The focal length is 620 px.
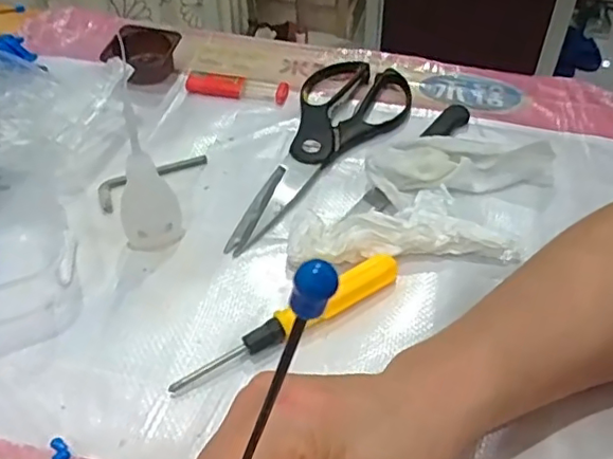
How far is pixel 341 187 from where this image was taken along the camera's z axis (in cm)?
44.5

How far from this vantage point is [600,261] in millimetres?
309

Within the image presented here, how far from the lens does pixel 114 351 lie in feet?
1.138

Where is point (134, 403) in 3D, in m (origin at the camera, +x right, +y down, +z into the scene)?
(-0.089, 0.090, 0.326)

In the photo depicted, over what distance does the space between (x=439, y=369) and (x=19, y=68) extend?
377 millimetres

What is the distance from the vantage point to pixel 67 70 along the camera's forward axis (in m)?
0.539

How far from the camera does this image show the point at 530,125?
0.489 meters

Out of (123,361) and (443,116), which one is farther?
(443,116)

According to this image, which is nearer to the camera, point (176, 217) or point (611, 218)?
point (611, 218)

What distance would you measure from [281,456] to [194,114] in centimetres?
34.6

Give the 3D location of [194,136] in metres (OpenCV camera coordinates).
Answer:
(-0.086, -0.071, 0.480)

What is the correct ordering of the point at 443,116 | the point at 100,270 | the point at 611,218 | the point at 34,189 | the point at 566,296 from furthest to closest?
1. the point at 443,116
2. the point at 34,189
3. the point at 100,270
4. the point at 611,218
5. the point at 566,296

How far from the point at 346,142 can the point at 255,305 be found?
160 millimetres

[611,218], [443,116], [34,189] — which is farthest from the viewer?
[443,116]

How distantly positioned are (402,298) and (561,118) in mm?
238

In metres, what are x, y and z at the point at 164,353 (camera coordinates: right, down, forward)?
(-0.078, 0.069, 0.346)

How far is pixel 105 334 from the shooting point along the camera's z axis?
13.94 inches

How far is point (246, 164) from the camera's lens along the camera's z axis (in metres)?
0.458

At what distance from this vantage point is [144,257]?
0.391 metres

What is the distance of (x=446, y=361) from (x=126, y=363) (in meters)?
0.175

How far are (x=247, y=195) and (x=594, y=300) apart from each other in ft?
0.785

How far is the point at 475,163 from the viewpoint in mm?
434

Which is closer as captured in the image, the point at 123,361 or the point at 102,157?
the point at 123,361
